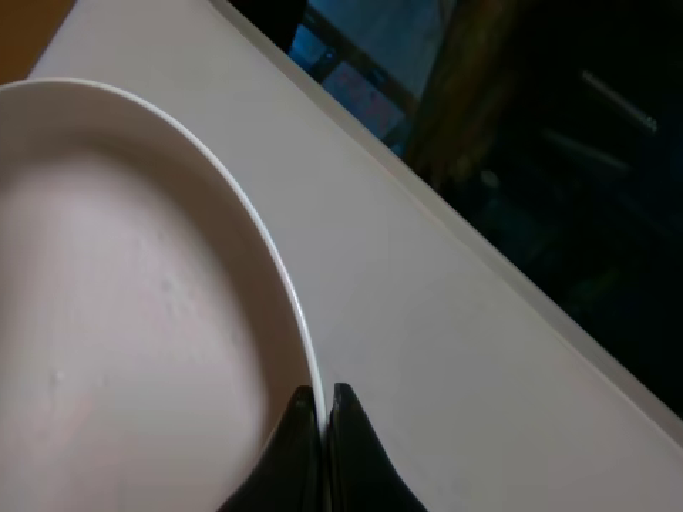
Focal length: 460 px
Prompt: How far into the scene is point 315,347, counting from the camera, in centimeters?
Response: Its depth is about 56 centimeters.

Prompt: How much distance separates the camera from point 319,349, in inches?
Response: The depth is 22 inches.

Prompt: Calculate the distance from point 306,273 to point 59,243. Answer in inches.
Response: My estimate is 17 inches.

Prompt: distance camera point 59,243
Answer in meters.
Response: Close to 0.12 meters.

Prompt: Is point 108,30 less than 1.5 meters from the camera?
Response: yes

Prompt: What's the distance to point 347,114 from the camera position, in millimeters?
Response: About 595 millimeters.

